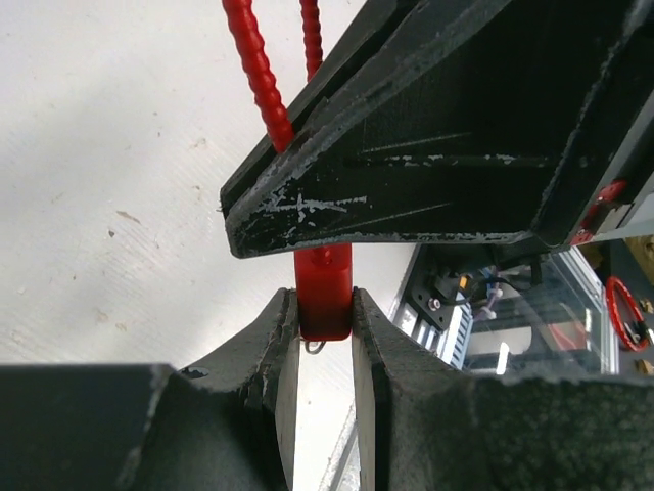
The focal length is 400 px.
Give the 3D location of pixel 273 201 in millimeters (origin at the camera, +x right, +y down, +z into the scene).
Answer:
(-13, -11, 93)

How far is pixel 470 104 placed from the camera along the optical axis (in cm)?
9.1

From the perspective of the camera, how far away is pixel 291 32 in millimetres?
419

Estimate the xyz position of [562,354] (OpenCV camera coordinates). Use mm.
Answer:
(374, 167, 631)

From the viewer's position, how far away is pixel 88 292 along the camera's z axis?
0.786ft

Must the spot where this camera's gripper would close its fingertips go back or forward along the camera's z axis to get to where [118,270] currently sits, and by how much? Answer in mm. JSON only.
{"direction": "forward", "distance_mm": 104}

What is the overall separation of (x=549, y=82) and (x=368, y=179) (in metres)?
0.045

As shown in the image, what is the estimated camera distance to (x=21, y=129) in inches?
9.44

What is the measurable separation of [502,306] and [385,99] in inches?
21.01

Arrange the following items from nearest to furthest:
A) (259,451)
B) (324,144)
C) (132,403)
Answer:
(132,403)
(259,451)
(324,144)

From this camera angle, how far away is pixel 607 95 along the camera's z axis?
8.1 cm

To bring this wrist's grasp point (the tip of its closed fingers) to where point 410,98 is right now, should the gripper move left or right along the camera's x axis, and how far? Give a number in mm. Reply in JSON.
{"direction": "right", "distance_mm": 18}

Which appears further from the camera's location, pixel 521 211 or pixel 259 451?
pixel 521 211

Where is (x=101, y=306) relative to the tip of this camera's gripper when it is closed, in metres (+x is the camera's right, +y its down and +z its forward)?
(-0.138, 0.017, 0.093)

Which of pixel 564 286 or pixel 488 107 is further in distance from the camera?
pixel 564 286

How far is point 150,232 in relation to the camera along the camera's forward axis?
273 mm

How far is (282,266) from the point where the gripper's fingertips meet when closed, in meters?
0.190

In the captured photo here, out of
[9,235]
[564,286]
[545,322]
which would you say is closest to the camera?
[9,235]

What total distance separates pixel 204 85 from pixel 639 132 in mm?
322

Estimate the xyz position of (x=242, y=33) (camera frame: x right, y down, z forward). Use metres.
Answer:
(-0.017, -0.044, 0.080)

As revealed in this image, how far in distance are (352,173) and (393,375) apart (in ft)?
0.154

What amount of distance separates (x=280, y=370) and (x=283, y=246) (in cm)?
3.5

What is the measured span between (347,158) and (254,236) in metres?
0.030

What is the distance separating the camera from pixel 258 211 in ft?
0.308

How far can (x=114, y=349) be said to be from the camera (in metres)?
0.241

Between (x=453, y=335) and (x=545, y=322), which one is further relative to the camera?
(x=545, y=322)

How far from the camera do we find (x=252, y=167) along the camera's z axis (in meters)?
0.099
